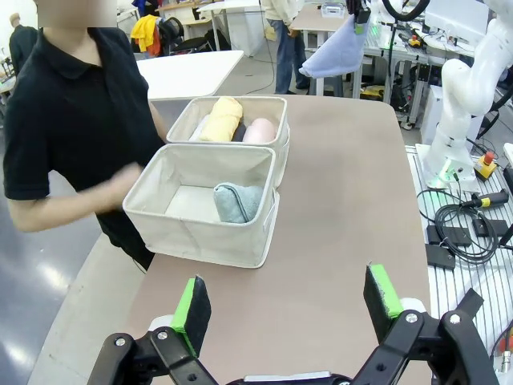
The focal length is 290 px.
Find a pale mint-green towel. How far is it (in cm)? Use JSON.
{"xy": [237, 202], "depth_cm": 49.1}
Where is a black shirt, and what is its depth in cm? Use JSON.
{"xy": [78, 122], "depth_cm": 48.4}
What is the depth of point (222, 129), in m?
0.700
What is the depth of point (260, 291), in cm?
54.1
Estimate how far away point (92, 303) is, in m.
1.445
